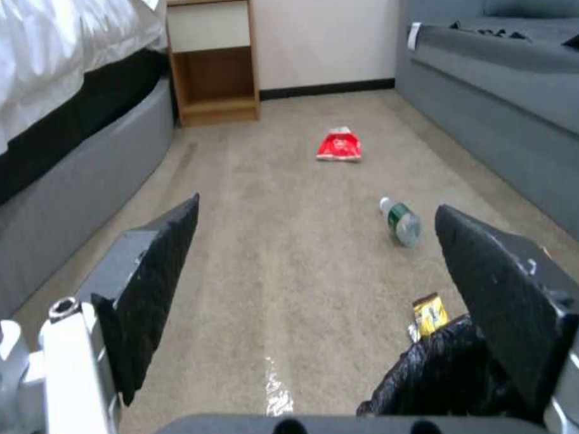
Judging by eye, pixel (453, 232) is 11.5 centimeters from the camera.
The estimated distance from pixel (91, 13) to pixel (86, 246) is 47.7 centimeters.
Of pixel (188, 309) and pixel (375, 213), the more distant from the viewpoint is pixel (375, 213).
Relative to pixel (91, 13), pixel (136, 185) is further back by 20.1 centimeters.
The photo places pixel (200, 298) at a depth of 67.6 centimeters.
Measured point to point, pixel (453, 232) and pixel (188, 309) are 62.2 centimeters apart.
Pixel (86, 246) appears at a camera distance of 83.3 centimeters.
